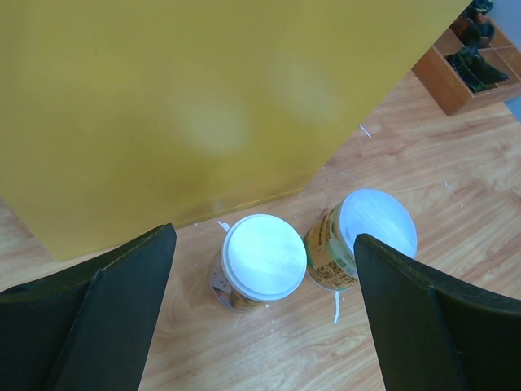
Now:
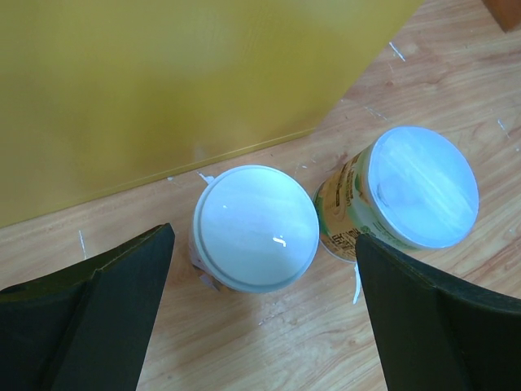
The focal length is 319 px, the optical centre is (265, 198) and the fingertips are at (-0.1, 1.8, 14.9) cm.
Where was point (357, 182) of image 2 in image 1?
[333, 227]
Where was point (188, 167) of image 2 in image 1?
[209, 216]
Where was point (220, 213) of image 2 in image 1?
[240, 245]
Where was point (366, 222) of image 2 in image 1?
[339, 255]
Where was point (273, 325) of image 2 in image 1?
[273, 338]
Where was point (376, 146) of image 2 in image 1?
[345, 202]
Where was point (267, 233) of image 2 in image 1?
[271, 260]
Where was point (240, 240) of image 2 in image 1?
[253, 264]
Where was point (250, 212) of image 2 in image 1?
[260, 245]
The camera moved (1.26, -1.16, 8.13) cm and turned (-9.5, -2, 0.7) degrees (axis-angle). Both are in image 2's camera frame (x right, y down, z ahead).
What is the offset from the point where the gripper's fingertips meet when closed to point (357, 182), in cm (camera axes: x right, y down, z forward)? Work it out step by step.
Same point in image 1: (333, 227)
Lens distortion: small, but the parallax is too slight for a reliable depth
Depth ≈ 18.8 cm
Right of the camera = (x - centre x) · depth / focal length = (357 - 265) · 18.8 / 319 = 5.4 cm
Down from the camera = (y - centre y) · depth / focal length = (182 - 198) · 18.8 / 319 = -0.9 cm
Offset = (right, down, depth) - fingertips = (5.4, -0.9, 18.8) - (-0.1, 1.8, 14.9) = (5.5, -2.7, 3.9) cm
If I closed now, would that point be between the fingertips? no
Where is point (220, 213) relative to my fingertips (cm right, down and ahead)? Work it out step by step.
Same point in image 1: (240, 245)
Lens distortion: small
Without the rotation = (240, 245) rotated by (9.5, 2, -0.7) degrees = (252, 192)
Disparity in x = 252 - 220 = 32 px
Pixels from centre = 252 - 265 = -13 px
Depth = (focal length · move right - pixels from centre · move ahead) / disparity = (319 · 1.26 - (-13) · 8.13) / 32 = (401.94 - (-105.69)) / 32 = 507.63 / 32 = 15.9 cm
Right of the camera = (x - centre x) · depth / focal length = (220 - 265) · 15.9 / 319 = -2.2 cm
Down from the camera = (y - centre y) · depth / focal length = (213 - 198) · 15.9 / 319 = 0.7 cm
Offset = (right, down, depth) - fingertips = (-2.2, 0.7, 15.9) - (-0.1, 1.8, 14.9) = (-2.1, -1.1, 1.0) cm
If I closed now, would that point be between the fingertips? maybe
